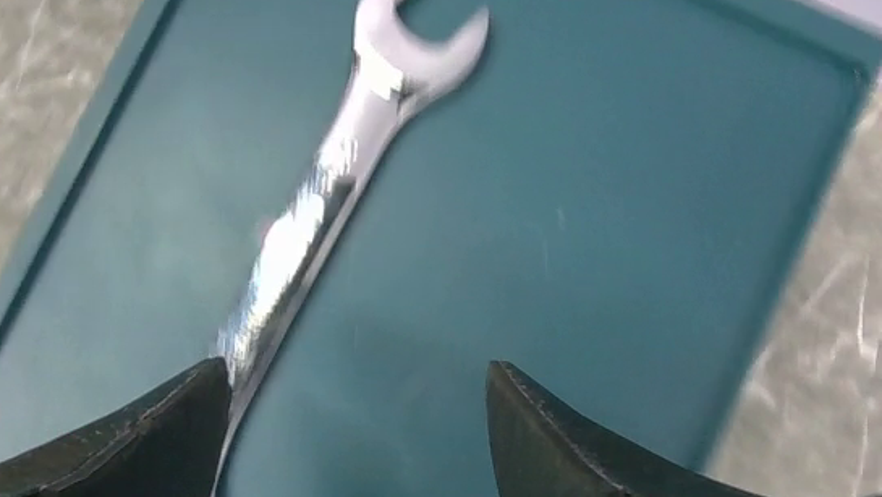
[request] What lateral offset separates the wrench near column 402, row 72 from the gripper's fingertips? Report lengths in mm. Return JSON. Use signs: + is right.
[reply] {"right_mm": 13}
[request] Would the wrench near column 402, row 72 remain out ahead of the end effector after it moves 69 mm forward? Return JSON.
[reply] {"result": true}
